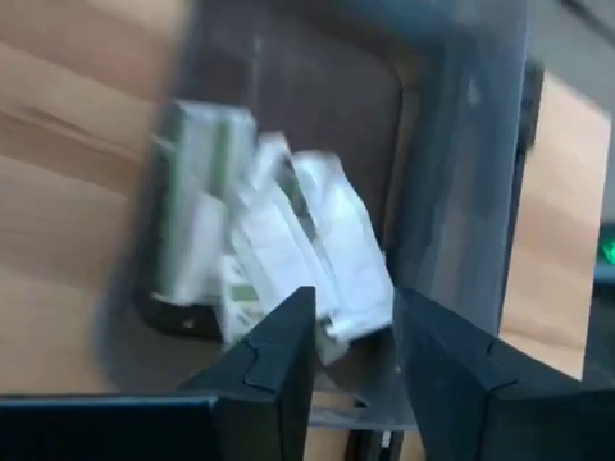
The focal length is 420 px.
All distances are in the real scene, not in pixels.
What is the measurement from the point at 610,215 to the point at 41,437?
2.092 meters

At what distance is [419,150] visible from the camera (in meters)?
0.234

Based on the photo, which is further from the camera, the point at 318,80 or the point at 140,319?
the point at 318,80

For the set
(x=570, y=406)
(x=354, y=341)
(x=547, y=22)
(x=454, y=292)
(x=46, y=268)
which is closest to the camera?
(x=570, y=406)

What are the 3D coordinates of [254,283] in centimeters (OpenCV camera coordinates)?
(-2.1, 2.1, 16.7)

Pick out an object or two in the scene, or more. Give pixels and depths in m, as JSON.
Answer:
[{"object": "black bin", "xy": [467, 141], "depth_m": 0.218}]

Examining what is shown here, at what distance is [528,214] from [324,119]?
164mm

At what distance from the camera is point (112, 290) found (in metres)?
0.177

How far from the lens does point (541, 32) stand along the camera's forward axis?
158.1 centimetres

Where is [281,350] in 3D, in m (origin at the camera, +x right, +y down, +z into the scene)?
(-0.004, 0.020, 0.070)

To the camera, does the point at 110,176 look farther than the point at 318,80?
No

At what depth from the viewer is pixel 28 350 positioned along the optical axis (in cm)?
16.4

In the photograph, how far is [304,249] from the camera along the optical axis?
0.174 m

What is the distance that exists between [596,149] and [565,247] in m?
0.090

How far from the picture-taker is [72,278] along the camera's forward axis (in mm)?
171

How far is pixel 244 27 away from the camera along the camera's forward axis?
0.676ft

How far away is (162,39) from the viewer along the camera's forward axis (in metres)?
0.192
